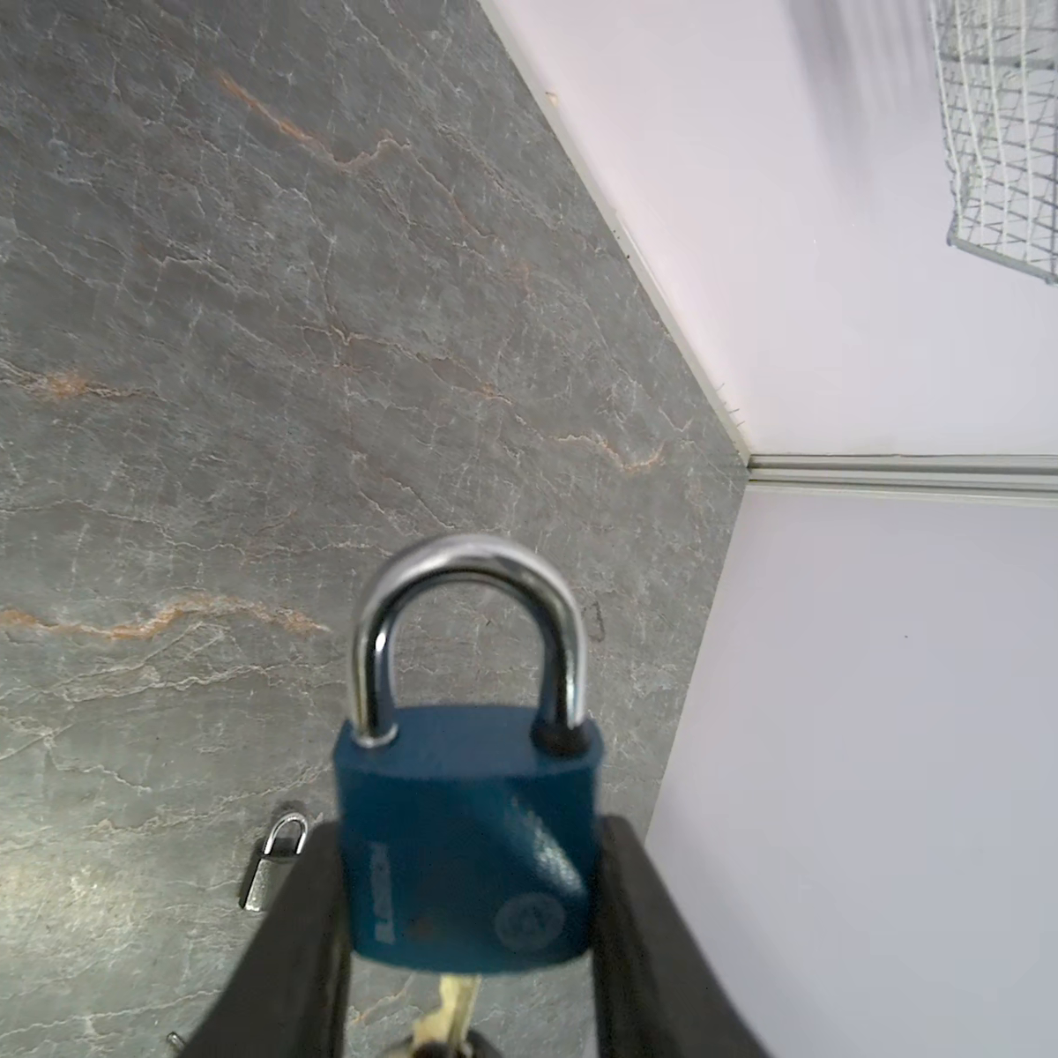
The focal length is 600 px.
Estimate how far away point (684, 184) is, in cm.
52.0
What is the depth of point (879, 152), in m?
0.439
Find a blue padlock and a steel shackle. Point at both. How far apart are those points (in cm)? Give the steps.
Blue padlock: pixel (467, 787), depth ≈ 7.8 cm
Steel shackle: pixel (450, 560), depth ≈ 7.5 cm
Difference across the image ≈ 2.8 cm
Depth difference = 7.8 − 7.5 = 0.3 cm
Distance = √(difference across the image² + depth difference²) = √(2.8² + 0.3²) = 2.8 cm
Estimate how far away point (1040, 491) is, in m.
0.628
